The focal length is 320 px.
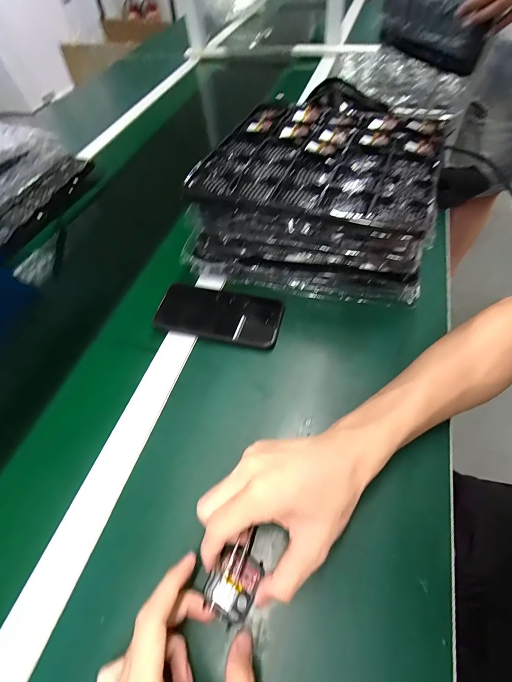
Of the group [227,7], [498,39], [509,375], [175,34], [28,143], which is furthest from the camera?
[227,7]

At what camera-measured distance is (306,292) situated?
434mm

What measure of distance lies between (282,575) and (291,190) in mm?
379

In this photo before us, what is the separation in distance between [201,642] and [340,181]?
1.560ft

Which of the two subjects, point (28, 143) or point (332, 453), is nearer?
point (332, 453)

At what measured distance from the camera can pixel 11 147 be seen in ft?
1.86

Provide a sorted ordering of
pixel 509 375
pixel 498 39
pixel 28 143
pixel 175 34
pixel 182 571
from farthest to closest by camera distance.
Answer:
pixel 175 34 → pixel 28 143 → pixel 498 39 → pixel 509 375 → pixel 182 571

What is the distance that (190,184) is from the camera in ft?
1.34

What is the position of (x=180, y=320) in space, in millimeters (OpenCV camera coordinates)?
(-96, -27, 410)

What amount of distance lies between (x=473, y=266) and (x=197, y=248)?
801 mm

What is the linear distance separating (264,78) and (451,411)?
1.23 m

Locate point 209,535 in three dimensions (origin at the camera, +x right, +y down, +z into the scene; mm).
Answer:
(-35, 148, 244)

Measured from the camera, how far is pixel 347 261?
0.38 metres

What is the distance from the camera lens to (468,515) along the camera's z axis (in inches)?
16.68

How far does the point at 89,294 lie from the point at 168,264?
0.45 m

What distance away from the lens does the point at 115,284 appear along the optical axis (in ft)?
2.69

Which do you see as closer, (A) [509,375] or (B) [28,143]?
(A) [509,375]

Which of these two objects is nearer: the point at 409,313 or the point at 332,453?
the point at 332,453

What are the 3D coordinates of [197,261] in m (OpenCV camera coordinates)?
(-0.081, -0.111, 0.444)

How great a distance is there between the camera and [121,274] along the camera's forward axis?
0.82m

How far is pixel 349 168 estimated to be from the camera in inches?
15.55

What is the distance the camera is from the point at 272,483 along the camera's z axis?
9.56 inches

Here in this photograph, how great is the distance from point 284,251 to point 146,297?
21.5 cm
